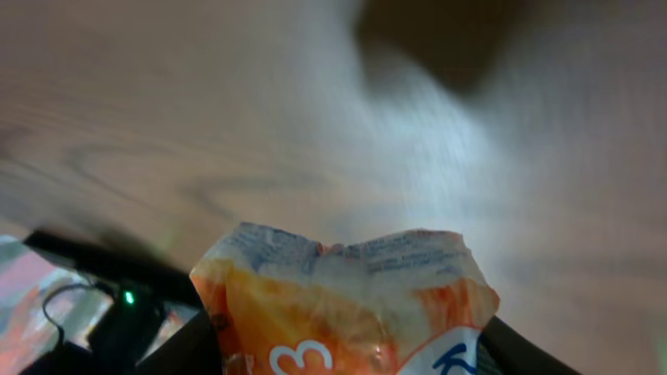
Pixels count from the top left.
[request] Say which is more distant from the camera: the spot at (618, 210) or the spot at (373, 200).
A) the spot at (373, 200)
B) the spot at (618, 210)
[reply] A) the spot at (373, 200)
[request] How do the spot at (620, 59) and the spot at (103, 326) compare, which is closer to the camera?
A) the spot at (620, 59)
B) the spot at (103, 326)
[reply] A) the spot at (620, 59)
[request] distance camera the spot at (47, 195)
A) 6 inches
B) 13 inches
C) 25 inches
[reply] B) 13 inches
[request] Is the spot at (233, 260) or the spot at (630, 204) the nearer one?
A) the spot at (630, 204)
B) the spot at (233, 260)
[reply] B) the spot at (233, 260)
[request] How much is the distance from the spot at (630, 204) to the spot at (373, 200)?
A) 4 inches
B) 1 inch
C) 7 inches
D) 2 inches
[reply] A) 4 inches
